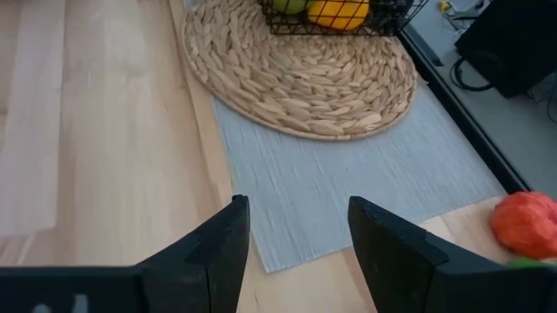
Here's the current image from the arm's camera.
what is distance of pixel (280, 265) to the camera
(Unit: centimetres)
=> 27 cm
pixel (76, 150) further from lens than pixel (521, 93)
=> no
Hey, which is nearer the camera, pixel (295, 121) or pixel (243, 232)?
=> pixel (243, 232)
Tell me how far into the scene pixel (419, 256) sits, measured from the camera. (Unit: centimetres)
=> 6 cm
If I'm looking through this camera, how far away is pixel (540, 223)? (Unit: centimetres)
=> 30 cm
